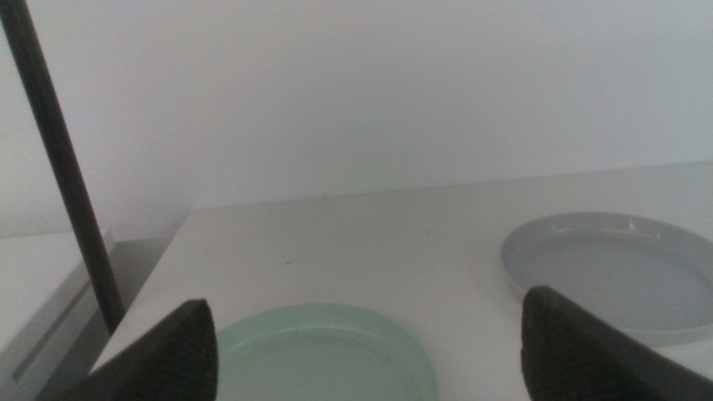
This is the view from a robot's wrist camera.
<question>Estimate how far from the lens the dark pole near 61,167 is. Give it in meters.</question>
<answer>Around 0.394 m.</answer>
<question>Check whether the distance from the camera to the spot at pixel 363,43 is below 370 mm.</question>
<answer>no</answer>
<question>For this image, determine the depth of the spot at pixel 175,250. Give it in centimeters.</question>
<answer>55.1 cm, roughly.</answer>
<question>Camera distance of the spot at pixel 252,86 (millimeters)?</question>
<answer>It's 595 mm away.</answer>
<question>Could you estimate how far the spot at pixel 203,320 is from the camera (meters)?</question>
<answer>0.108 m, roughly.</answer>
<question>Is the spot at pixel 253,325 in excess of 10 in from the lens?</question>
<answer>yes</answer>
